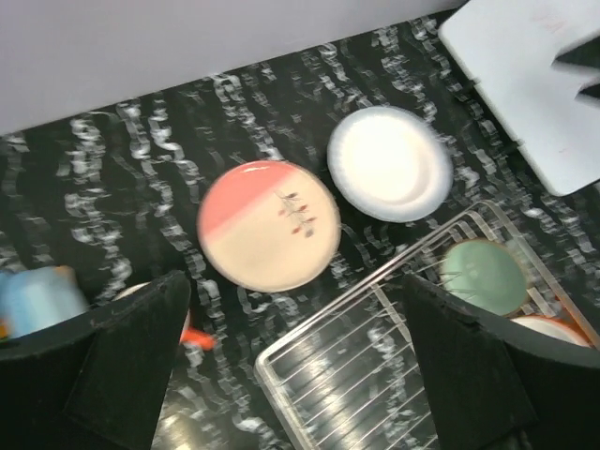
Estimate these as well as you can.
Along the viewing direction, how far away is the surface at (269, 180)? No need to be exact.
Roughly 58 cm from the viewpoint.
Tell me how far into the scene the surface at (157, 111) sits, measured from the camera. No need to be exact.
Looks like 59 cm.
Distance of the surface at (52, 354) from camera < 9.4 cm? Answer yes or no.
yes
What depth does the camera see the surface at (375, 61) at? No need to be exact.
71 cm or so.
What's the distance from my viewpoint to the surface at (280, 145)? No need to be exact.
Approximately 61 cm.
I'd like to know the distance between the surface at (269, 180) and the surface at (280, 145). No need to be exact.
Around 7 cm, point to point.
Depth reading at the surface at (225, 428)? No need to be exact.
Looks like 47 cm.
